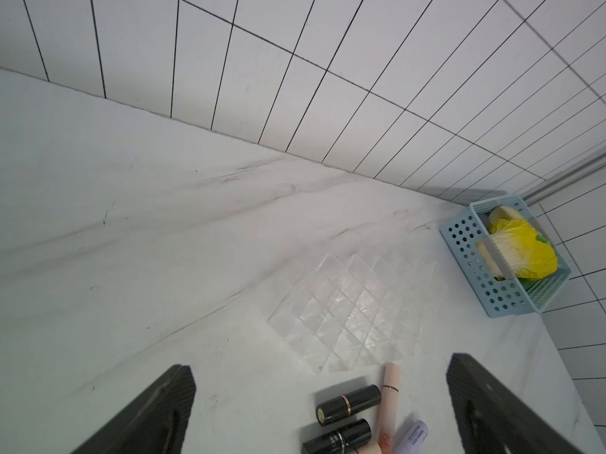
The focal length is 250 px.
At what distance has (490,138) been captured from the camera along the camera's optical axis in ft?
1.631

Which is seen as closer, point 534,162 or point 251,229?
point 251,229

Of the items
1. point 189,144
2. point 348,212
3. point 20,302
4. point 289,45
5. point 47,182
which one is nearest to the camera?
point 20,302

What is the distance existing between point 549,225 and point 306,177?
0.669m

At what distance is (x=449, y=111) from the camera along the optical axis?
1.424 ft

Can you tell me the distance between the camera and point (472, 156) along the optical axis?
0.535 m

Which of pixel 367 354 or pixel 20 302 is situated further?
pixel 367 354

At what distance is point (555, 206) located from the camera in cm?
64.4

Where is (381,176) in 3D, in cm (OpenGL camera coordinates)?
(17.0, 10.3, -55.1)

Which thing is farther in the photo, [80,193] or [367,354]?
[367,354]

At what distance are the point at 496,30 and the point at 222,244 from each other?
44.1cm

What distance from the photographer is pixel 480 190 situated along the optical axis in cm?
64.2

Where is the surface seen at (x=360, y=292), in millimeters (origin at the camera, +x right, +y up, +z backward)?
(83, -89, -369)

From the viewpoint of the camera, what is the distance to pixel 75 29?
28.5 centimetres

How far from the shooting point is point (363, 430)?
267 mm

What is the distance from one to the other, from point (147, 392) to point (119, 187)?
0.272 m

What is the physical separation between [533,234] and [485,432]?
645 mm

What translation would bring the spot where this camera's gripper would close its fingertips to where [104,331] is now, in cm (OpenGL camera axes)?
(-17.3, -3.4, -12.7)

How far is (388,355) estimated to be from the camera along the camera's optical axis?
344 mm

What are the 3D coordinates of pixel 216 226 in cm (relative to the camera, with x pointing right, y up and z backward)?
(-10.6, 0.0, -31.3)

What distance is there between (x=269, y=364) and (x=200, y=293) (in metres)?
0.102

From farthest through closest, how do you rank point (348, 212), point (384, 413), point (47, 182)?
1. point (348, 212)
2. point (384, 413)
3. point (47, 182)

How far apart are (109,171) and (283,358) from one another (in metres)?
0.271

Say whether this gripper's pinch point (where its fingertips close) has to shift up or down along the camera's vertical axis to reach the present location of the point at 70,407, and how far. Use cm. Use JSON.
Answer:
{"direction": "down", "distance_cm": 7.6}

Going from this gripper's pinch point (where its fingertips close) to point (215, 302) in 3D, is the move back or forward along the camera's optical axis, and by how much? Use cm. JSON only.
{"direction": "forward", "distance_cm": 17.8}

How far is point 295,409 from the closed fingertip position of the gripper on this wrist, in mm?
209

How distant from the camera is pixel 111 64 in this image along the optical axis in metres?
0.315
